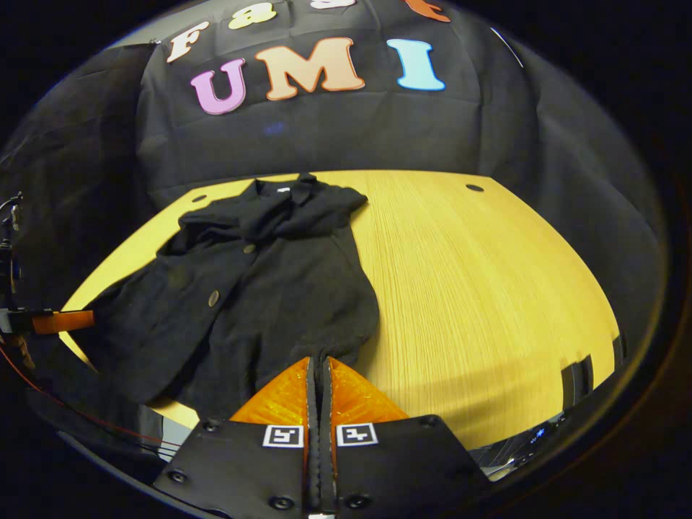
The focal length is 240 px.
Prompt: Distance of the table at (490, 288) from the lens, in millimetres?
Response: That's 278mm.

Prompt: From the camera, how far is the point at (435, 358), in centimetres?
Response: 20.0cm from the camera.

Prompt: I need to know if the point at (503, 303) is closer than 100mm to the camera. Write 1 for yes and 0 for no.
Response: 0

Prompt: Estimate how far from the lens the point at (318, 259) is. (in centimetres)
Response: Estimated at 33.3cm.

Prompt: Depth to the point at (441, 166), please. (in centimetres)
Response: Roughly 76.8cm from the viewpoint.

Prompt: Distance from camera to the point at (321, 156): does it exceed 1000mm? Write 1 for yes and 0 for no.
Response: 0

